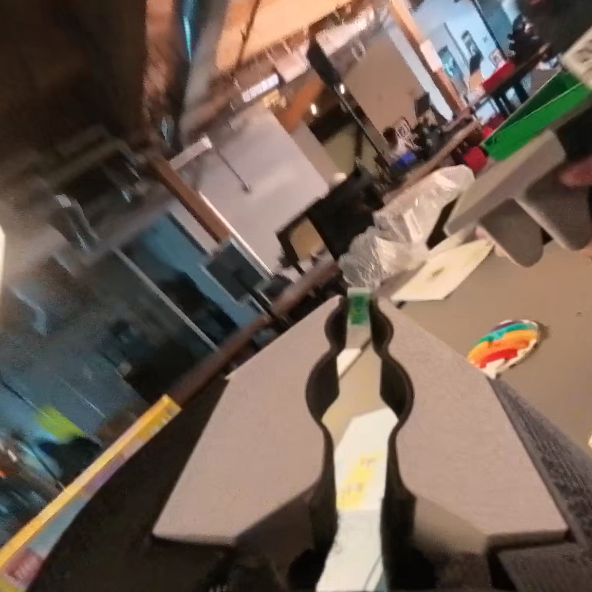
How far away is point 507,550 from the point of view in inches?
2.11

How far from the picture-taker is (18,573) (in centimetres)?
35.7

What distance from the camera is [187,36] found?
12.808 ft

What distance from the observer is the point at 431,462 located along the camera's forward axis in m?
0.069

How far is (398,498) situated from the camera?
0.068 metres

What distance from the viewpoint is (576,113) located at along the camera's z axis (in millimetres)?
182

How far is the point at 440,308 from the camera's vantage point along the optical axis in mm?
497

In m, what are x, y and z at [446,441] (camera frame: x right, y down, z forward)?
(0.030, 0.028, 0.073)

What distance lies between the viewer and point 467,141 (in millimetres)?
4942

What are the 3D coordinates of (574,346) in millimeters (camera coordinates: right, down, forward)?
(198, 36, 258)

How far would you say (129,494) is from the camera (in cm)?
7.2
